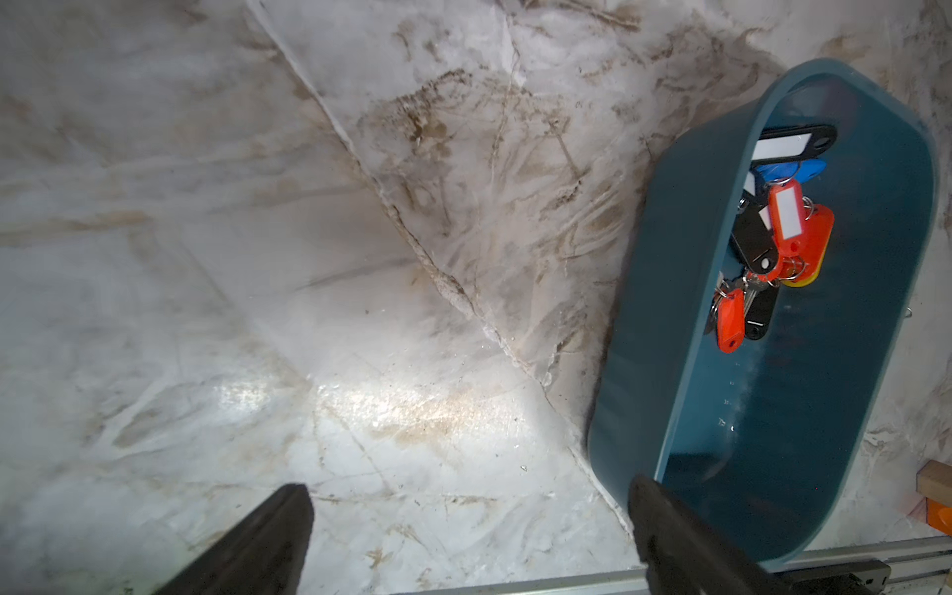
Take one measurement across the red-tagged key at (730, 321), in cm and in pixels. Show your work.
Actual span ≈ 4.4 cm
Endpoints: (730, 291), (730, 352)
Span in the image = 352 - 291 = 61 px
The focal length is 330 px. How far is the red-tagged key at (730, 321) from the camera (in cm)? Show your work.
Distance = focal length × actual span / span in the image = 330 × 4.4 / 61 = 23.8 cm
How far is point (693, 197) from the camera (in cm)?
16.1
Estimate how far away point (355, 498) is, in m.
0.180
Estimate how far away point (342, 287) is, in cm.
15.9
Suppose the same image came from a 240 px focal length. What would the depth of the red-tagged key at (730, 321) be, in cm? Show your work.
Distance = focal length × actual span / span in the image = 240 × 4.4 / 61 = 17.3 cm
